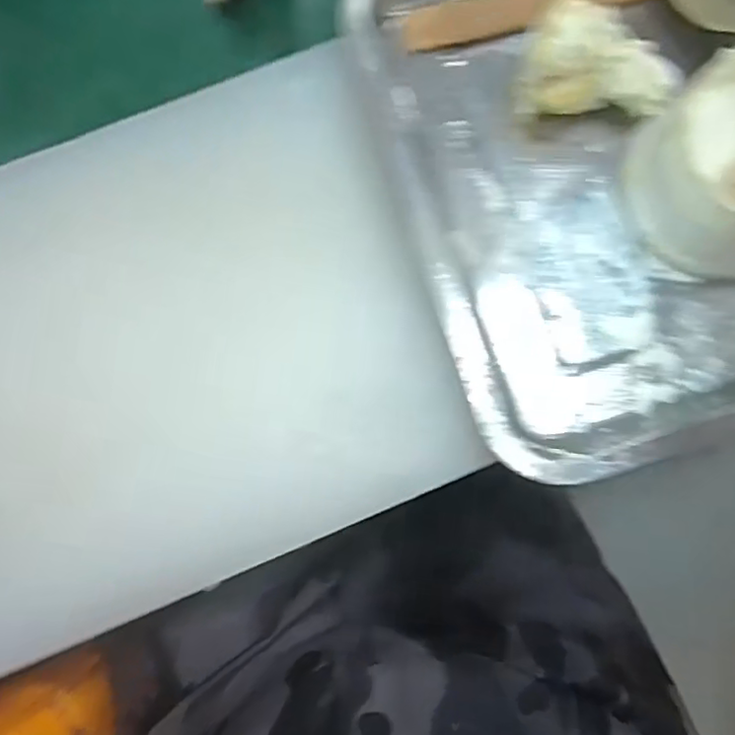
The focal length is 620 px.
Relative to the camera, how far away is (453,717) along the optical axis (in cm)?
33.0

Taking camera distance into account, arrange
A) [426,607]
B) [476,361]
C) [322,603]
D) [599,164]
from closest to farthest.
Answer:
[476,361] < [599,164] < [426,607] < [322,603]

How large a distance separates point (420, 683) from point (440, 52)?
350 millimetres

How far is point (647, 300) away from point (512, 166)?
10.0 cm

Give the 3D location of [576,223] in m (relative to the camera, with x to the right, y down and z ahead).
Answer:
(0.112, -0.075, 0.331)

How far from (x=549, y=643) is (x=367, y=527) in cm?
14.5

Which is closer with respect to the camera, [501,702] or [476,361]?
[476,361]

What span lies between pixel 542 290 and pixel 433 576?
20.8cm

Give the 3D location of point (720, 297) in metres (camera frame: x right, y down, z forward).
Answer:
(0.185, -0.036, 0.320)

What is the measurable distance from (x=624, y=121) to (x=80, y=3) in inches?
12.82

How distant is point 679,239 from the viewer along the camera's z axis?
317 mm

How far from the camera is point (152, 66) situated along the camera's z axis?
1.281ft

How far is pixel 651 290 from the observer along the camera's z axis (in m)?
0.323

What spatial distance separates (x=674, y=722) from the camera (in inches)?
15.37

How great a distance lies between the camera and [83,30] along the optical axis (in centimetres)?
39.4

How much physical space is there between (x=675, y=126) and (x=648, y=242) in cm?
5.6

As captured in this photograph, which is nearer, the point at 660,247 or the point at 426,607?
the point at 660,247

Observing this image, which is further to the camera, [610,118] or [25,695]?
[25,695]

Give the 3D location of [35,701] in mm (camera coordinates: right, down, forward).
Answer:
(-222, 225, 408)

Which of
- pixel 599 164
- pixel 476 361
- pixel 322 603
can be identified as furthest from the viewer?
pixel 322 603

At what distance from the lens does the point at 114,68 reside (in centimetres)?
39.0

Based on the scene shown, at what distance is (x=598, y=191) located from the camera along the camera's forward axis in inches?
13.11

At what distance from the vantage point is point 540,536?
1.390 ft
